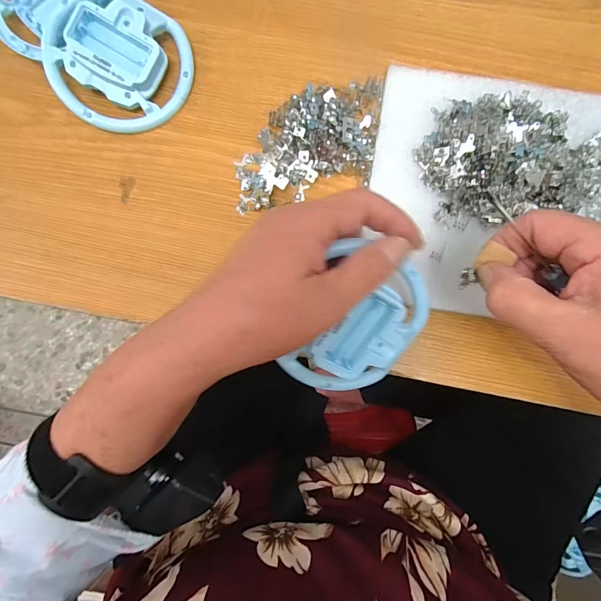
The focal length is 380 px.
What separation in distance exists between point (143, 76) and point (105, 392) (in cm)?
23.2

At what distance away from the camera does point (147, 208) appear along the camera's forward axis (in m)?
0.303

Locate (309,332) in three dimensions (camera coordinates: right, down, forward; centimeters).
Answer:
(0.5, 1.6, 19.5)

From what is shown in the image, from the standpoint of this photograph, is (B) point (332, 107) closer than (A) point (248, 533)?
No

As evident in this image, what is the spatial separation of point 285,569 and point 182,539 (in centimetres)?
12.8

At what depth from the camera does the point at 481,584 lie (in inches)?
9.55

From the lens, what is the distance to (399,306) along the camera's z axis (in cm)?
22.6

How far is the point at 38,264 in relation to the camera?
0.993 ft

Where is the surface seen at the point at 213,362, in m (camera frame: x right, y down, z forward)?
(-0.042, 0.030, 0.190)

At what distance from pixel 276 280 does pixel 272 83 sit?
0.206 m

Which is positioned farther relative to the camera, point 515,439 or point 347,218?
point 515,439

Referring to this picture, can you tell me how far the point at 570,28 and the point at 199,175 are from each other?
331 millimetres

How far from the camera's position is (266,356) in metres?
0.198

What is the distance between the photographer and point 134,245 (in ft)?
0.987

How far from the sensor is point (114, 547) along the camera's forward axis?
0.767ft

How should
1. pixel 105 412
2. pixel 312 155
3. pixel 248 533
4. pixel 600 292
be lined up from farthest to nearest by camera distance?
pixel 312 155
pixel 248 533
pixel 105 412
pixel 600 292

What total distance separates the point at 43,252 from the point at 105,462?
0.606 ft

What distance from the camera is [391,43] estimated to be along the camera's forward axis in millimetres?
312

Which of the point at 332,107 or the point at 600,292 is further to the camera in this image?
the point at 332,107

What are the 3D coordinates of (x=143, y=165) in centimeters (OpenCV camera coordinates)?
(-12.1, -10.5, 30.6)

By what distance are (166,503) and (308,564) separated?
94 mm

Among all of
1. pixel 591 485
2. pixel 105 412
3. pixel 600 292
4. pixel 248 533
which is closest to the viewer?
pixel 600 292

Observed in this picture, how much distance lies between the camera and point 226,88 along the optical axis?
0.312 metres
